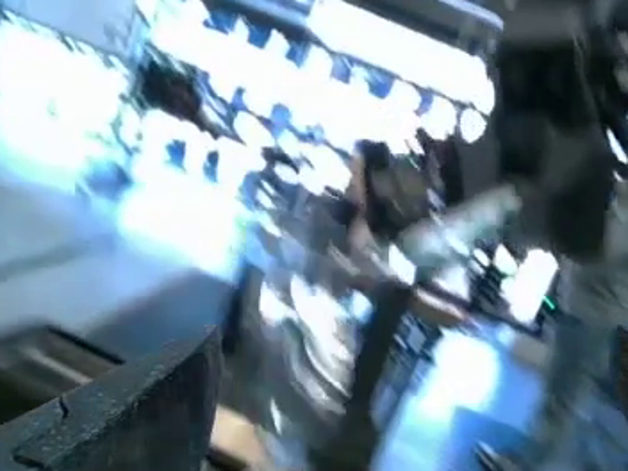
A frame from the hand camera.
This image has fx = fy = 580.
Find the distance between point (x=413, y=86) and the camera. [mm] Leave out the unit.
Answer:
4422
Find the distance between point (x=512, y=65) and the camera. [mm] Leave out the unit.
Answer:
291
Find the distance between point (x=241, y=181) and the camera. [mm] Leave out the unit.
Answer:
4660
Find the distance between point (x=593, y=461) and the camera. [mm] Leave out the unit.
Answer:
3049
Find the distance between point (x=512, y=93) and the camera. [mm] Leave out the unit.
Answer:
294
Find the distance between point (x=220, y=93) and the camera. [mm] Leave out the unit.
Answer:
4574
